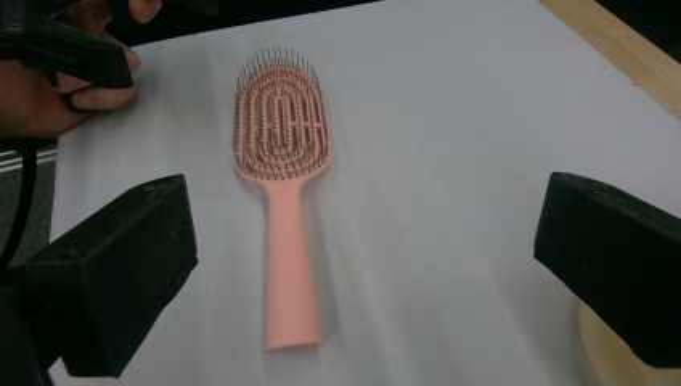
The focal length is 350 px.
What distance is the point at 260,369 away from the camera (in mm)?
192

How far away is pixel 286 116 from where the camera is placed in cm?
26.5

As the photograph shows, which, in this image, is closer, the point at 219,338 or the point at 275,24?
the point at 219,338

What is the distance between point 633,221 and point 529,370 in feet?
0.552

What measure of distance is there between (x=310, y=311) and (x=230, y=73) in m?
0.232

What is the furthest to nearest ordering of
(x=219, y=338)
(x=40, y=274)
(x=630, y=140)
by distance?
(x=630, y=140) → (x=219, y=338) → (x=40, y=274)

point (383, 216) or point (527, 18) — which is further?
point (527, 18)

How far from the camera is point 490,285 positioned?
0.219m

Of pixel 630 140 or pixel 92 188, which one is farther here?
pixel 630 140

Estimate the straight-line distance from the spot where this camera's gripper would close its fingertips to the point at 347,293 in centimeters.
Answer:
11.6

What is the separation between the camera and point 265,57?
1.084 ft

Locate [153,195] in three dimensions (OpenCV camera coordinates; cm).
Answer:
(-4.0, 0.1, 7.5)

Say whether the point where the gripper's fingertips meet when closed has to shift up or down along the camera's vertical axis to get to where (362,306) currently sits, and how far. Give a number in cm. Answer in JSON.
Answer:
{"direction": "down", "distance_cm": 6.2}

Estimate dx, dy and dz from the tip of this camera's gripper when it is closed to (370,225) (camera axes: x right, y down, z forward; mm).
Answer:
(12, 16, 127)

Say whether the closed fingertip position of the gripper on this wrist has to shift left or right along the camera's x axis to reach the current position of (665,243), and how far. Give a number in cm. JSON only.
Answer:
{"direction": "right", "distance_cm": 4.7}

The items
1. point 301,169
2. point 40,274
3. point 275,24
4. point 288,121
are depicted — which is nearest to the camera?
point 40,274

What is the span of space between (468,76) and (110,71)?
0.283 meters

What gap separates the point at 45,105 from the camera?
0.255 m

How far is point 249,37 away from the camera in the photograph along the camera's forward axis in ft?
1.132

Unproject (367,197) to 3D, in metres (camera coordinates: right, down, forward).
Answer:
(0.019, 0.003, 0.252)

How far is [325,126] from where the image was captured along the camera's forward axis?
26.7 cm

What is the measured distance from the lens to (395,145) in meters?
0.278

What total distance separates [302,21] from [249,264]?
263mm

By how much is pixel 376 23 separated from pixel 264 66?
130 mm

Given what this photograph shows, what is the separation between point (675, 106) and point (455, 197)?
0.259 m

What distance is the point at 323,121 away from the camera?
0.271m

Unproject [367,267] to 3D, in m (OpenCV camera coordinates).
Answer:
(0.017, 0.048, 0.224)
